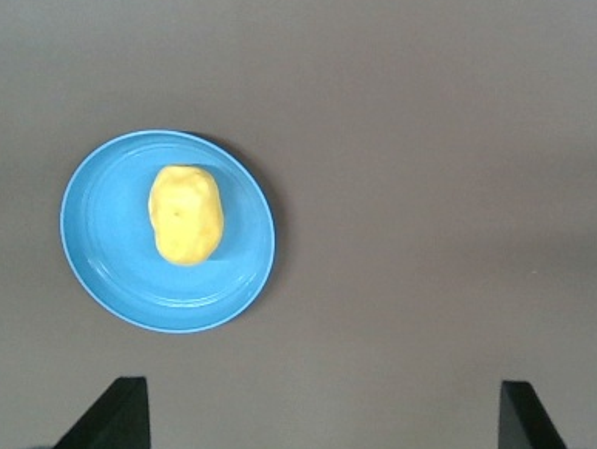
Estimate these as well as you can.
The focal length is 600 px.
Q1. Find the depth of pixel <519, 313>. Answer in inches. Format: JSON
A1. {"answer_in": 22.4}

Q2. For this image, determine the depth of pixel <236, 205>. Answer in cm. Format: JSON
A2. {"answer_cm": 56.6}

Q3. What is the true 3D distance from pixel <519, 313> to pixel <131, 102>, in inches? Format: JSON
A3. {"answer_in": 16.4}

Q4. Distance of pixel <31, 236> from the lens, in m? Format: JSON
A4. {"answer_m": 0.613}

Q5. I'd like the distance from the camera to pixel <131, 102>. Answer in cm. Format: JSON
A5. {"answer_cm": 55.6}

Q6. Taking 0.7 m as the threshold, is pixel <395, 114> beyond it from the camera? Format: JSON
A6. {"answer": false}

